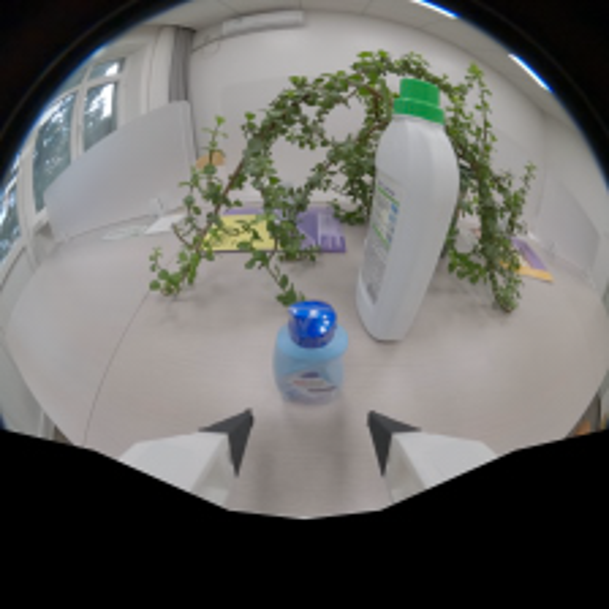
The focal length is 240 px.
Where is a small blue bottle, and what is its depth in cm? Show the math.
Location: (308, 365)
Edges: (275, 353), (341, 353)
Apparent span = 341 − 275 = 66 px
Actual span ≈ 4.1 cm
Distance = focal length × actual span ÷ apparent span = 240 × 4.1 ÷ 66 = 14.9 cm
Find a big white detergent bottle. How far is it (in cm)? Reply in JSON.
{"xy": [417, 169], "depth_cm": 12.5}
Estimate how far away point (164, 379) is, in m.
0.213
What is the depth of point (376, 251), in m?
0.209
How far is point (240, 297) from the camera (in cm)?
29.9
